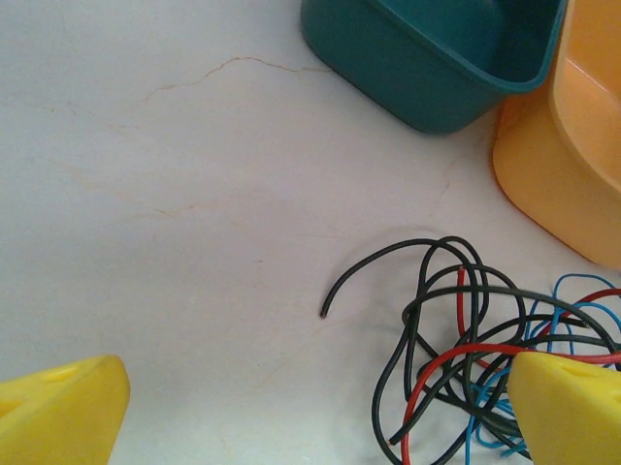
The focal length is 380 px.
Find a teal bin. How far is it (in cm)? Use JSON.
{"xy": [437, 68], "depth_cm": 20.9}
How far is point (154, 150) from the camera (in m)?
0.189
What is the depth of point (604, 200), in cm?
22.2
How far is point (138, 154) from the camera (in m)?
0.185
